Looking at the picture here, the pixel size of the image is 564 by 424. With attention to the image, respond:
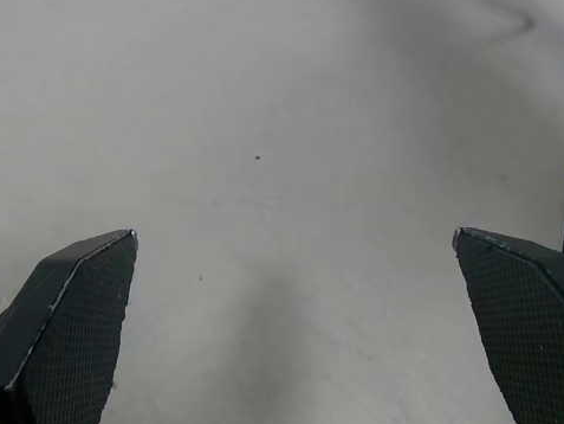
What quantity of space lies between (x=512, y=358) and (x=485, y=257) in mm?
19

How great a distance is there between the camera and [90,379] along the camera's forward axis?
2.87 inches

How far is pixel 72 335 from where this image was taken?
6.7 cm

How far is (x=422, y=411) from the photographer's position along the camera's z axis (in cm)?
14.6

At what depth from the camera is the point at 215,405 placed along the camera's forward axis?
0.133 meters

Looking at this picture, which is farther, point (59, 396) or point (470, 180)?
point (470, 180)

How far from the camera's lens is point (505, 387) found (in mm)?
85

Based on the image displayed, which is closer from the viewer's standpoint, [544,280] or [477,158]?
[544,280]

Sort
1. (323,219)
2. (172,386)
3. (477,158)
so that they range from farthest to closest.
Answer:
(477,158) > (323,219) > (172,386)

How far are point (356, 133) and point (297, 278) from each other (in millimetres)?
86

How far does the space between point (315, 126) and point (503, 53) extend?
17.4cm

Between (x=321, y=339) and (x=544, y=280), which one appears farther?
(x=321, y=339)

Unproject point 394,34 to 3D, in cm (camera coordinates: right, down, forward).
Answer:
(7.0, -11.1, 29.4)

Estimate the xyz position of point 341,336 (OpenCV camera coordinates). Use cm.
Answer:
(1.9, 4.1, 15.5)

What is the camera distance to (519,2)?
1.217 feet

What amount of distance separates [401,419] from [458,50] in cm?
24.1

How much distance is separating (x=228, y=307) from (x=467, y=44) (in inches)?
9.88

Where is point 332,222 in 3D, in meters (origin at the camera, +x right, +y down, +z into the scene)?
(0.019, 0.004, 0.181)

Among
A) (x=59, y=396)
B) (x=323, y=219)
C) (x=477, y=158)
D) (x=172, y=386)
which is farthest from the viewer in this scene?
(x=477, y=158)

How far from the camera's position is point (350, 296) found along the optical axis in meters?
0.165

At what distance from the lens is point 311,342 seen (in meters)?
0.152

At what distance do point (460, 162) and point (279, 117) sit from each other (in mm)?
90

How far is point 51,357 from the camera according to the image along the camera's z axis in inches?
2.42
